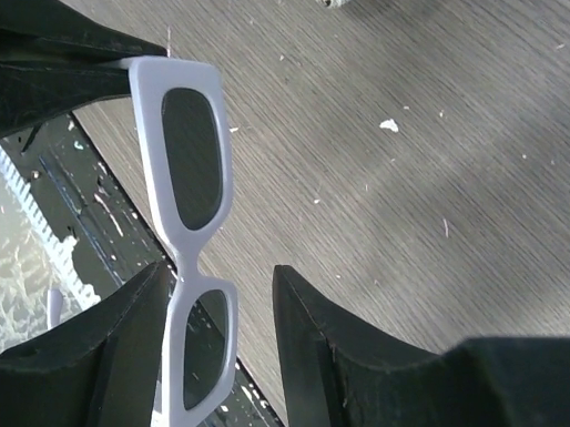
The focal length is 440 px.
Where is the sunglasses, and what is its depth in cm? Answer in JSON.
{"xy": [193, 166], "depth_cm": 15.7}
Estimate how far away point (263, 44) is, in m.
0.285
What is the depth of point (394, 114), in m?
0.244
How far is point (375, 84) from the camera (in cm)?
24.8
